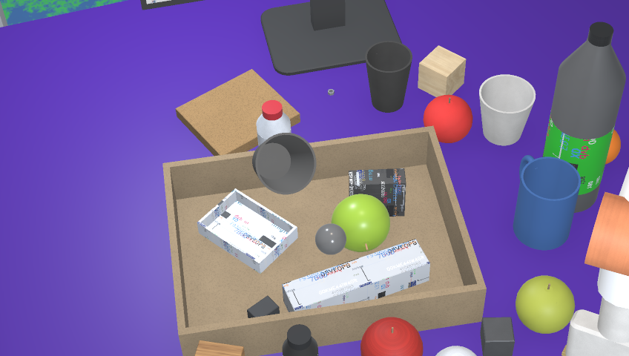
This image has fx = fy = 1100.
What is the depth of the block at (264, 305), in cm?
146.7
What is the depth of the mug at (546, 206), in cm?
153.8
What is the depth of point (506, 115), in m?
1.621
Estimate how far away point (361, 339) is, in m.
1.459
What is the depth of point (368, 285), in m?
1.468
